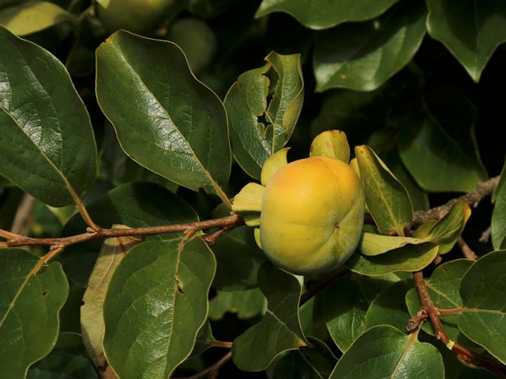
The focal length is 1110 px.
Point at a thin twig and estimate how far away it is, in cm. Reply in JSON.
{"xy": [195, 378], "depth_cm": 63.5}
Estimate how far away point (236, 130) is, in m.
0.619
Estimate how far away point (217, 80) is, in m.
0.830
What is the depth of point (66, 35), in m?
0.801
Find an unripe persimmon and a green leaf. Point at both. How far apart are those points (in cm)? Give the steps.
Unripe persimmon: at (312, 215), depth ≈ 53.2 cm
Green leaf: at (156, 317), depth ≈ 54.5 cm
Offset across the image ≈ 9.1 cm
Depth offset = 54.5 - 53.2 = 1.3 cm
Total distance = √(offset across the image² + depth offset²) = √(9.1² + 1.3²) = 9.2 cm
